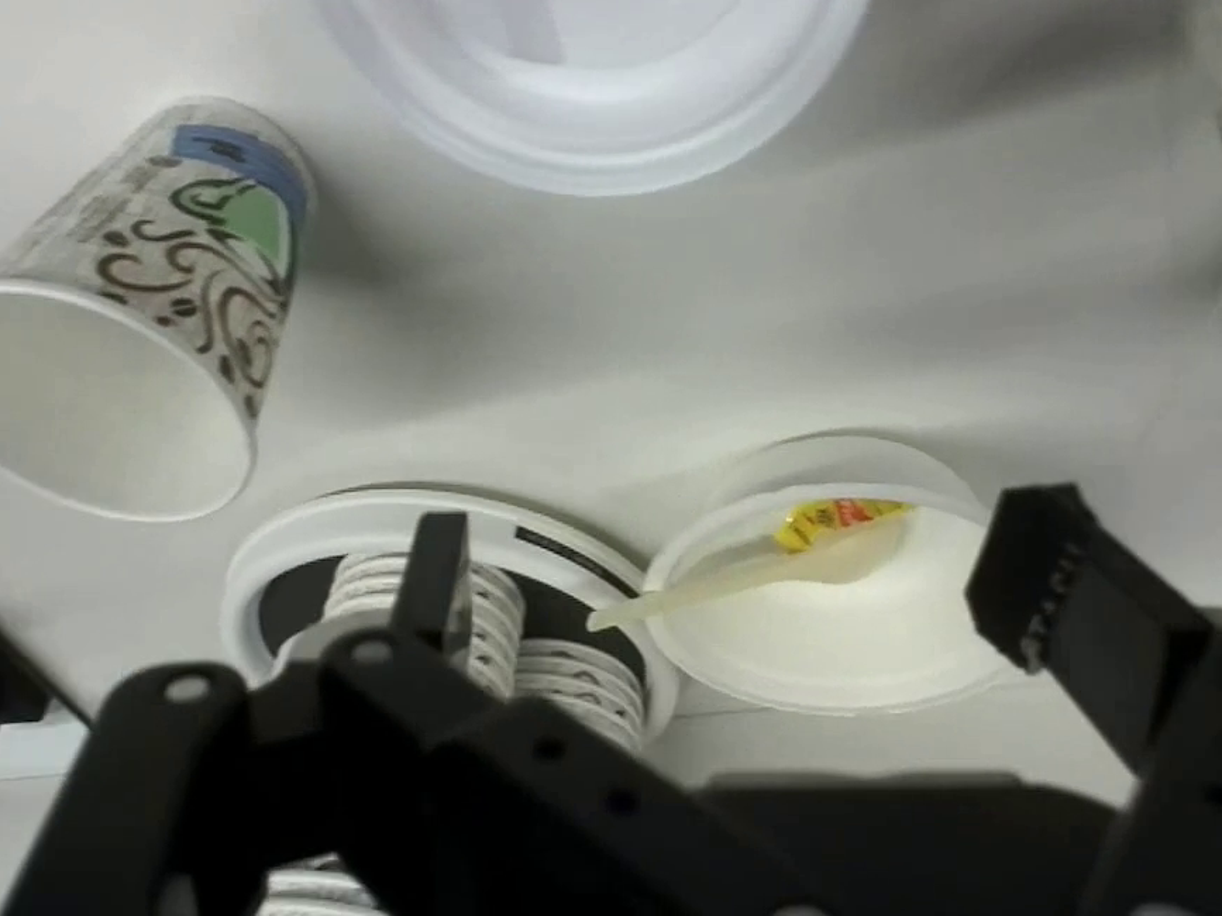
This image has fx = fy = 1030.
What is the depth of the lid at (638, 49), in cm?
17.5
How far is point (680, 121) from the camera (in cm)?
19.0
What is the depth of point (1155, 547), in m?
0.430
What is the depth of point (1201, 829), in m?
0.080
